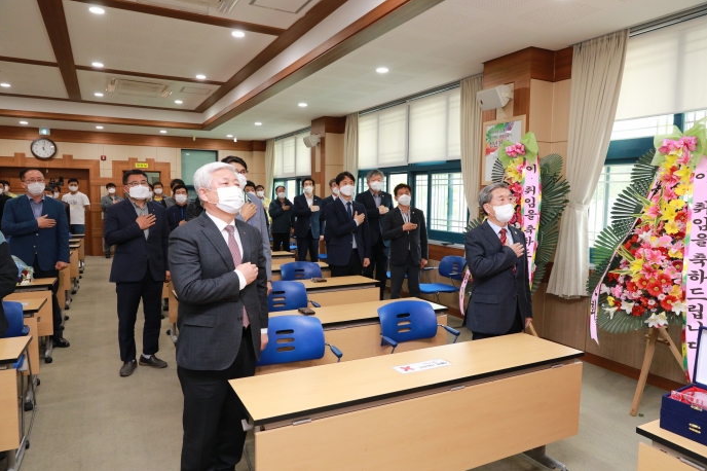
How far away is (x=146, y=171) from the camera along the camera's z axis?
1218cm

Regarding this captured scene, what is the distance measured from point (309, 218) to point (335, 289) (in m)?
3.58

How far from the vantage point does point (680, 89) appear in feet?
12.8

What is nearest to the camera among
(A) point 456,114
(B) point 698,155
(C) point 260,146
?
(B) point 698,155

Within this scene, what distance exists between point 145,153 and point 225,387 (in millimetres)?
11255

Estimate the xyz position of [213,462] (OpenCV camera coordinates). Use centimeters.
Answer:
(-68, 110, 225)

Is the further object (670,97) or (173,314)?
(173,314)

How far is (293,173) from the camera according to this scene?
11.4 m

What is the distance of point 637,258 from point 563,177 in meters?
1.59

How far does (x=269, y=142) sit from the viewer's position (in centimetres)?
1266

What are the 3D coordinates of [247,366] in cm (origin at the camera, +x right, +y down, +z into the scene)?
(-52, 65, 229)

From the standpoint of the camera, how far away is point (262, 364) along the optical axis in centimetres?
263

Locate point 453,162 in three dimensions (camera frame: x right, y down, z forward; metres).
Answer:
(1.39, -1.01, 6.44)

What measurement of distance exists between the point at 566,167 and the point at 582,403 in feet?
7.37

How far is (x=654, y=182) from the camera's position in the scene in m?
3.22

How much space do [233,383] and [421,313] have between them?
5.16ft

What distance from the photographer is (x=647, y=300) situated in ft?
10.5

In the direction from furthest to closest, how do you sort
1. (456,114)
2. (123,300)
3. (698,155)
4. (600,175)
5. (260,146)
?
1. (260,146)
2. (456,114)
3. (600,175)
4. (123,300)
5. (698,155)

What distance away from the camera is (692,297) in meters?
2.96

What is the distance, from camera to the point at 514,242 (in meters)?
3.04

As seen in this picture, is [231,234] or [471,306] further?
[471,306]

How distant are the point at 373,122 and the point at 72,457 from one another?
6.58 m

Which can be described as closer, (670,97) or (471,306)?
(471,306)
